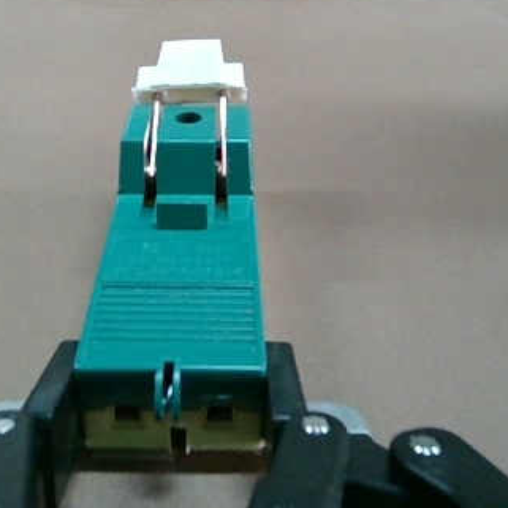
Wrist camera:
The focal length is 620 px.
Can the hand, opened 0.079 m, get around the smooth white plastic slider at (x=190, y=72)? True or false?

True

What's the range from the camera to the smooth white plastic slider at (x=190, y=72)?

0.214 m

